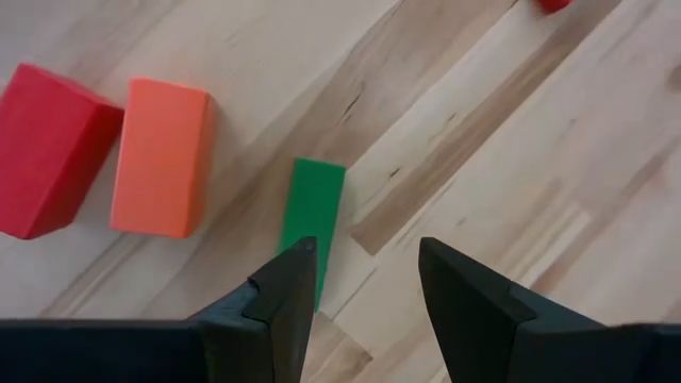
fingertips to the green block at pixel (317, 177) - 63 mm
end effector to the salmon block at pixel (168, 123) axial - 35 mm
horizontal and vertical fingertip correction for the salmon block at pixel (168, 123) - 77 mm left / 36 mm up
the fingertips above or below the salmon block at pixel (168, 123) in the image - below
